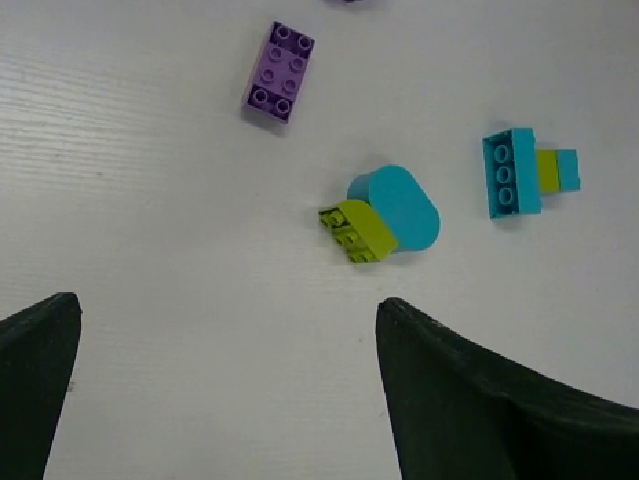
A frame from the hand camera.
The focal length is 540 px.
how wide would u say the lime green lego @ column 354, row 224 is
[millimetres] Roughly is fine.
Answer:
45 millimetres
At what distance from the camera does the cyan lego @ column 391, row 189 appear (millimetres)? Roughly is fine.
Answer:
354 millimetres
